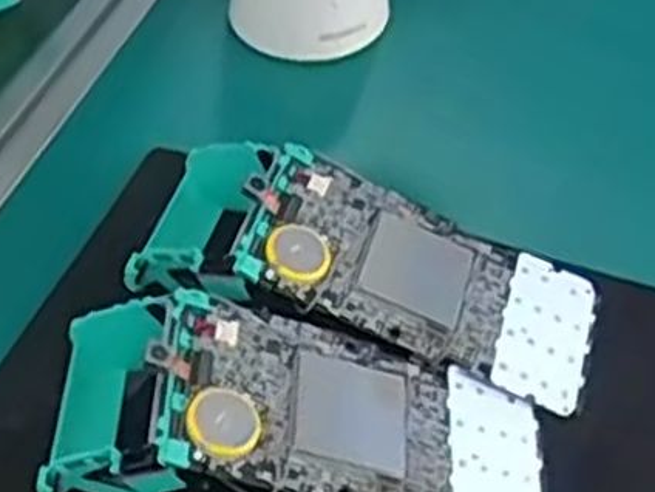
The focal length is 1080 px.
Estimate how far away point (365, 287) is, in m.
0.397
